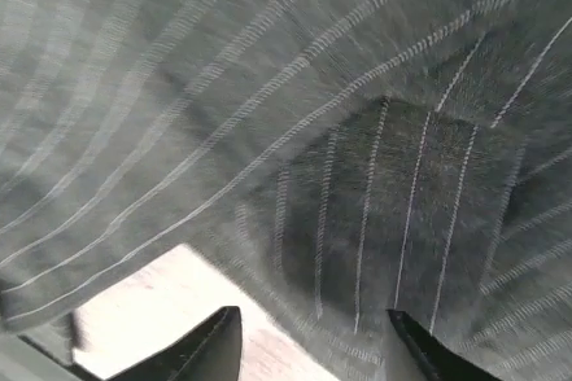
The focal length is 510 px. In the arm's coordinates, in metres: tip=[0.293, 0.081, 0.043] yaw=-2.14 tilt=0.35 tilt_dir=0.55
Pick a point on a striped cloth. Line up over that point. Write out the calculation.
Striped cloth: pixel (471, 139)
Spot straight below the gripper: (331, 274)
Offset right in the image ≈ 0.034 m
Offset up in the image ≈ 0.053 m
Image right, in the arm's axes = (cos(yaw), sin(yaw)) = (cos(-2.14), sin(-2.14)) = (-0.539, -0.842)
Image up, in the arm's axes = (-sin(yaw), cos(yaw)) = (0.842, -0.539)
Move = offset right · image right + offset up · image up = 0.034 · (-0.539, -0.842) + 0.053 · (0.842, -0.539) = (0.026, -0.057) m
Target = tip + move = (0.293, 0.081) + (0.026, -0.057) = (0.319, 0.024) m
Length of the move = √(0.026² + (-0.057)²) = 0.063 m
Lined up to begin with (within 0.02 m)? 0.063 ≥ 0.02, so no
